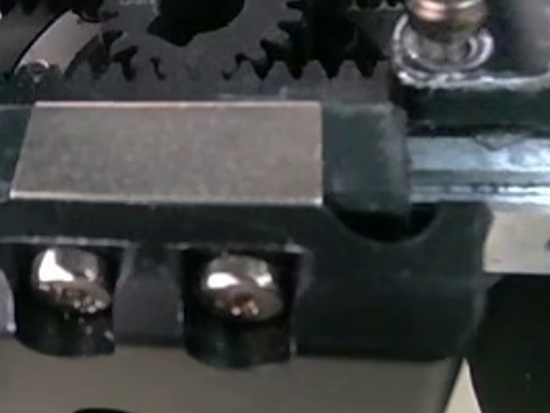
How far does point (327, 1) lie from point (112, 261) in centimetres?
4.2

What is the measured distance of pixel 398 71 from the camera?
62 millimetres

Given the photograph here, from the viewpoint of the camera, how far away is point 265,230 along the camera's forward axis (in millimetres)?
55

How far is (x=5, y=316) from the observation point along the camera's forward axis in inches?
2.22

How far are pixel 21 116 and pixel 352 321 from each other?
0.028 meters

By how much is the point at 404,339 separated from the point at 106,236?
0.068ft

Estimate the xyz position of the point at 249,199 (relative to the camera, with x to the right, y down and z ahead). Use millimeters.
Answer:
(-2, 0, 56)

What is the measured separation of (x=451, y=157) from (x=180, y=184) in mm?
20

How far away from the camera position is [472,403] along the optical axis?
0.094 meters

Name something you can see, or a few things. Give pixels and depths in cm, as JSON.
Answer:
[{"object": "screw", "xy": [449, 3], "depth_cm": 6.0}]

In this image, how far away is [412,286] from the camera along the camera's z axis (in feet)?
0.180

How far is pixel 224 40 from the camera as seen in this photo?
0.076 meters

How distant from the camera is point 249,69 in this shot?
74 millimetres

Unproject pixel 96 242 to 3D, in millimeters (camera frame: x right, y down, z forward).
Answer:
(-12, 3, 55)

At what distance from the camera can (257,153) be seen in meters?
0.058
